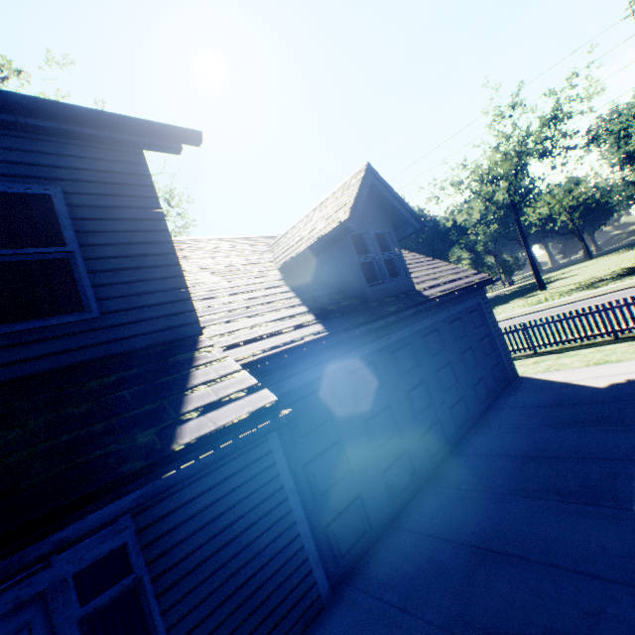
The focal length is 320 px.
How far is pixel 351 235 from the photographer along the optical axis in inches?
302

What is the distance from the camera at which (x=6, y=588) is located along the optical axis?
2641 mm

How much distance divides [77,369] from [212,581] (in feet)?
9.05

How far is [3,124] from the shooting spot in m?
3.44

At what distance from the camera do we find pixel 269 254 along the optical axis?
9.70 metres

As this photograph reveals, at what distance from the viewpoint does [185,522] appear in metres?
3.54

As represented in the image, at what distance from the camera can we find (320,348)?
195 inches

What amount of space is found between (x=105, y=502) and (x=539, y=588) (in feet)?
14.7

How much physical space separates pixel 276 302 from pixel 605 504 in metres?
5.88

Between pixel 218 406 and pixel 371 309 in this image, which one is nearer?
pixel 218 406

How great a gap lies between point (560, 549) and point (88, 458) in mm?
5248

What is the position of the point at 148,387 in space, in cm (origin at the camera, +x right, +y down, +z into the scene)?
(-170, 70, 319)

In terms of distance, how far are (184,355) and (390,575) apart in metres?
4.12

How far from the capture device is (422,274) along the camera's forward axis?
10.0 m

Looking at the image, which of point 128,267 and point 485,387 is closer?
point 128,267

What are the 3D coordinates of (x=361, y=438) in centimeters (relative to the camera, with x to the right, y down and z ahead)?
(78, 213, 560)

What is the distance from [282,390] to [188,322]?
168 cm

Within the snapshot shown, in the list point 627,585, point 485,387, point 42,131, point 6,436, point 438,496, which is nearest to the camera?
point 6,436

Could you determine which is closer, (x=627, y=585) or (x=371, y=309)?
(x=627, y=585)

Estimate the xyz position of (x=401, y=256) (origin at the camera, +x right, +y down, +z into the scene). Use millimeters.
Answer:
(2249, -1637, 8516)

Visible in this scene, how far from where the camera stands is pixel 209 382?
3.39 metres

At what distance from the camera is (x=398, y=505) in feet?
18.7

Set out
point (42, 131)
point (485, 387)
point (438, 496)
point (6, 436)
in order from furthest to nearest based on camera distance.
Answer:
point (485, 387) > point (438, 496) > point (42, 131) > point (6, 436)
